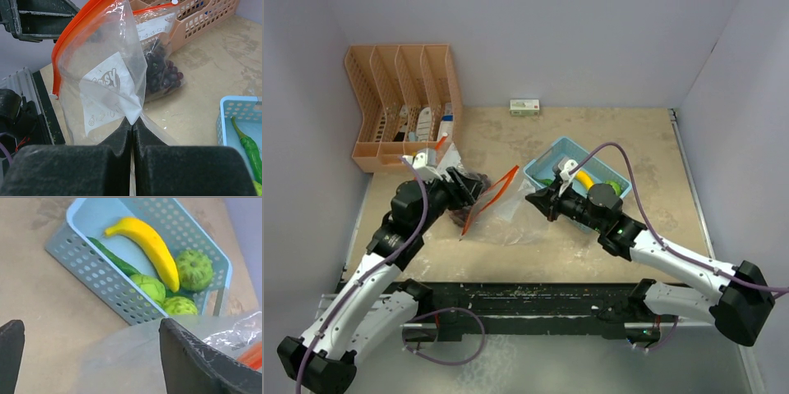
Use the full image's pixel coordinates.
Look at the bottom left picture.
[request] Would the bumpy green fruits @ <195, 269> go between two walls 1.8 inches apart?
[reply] no
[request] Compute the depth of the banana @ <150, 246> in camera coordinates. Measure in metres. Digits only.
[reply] 0.542
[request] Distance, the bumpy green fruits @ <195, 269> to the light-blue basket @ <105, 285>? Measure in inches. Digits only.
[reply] 7.4
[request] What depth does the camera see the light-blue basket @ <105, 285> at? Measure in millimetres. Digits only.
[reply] 442
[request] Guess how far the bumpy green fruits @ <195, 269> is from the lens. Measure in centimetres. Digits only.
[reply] 55.0
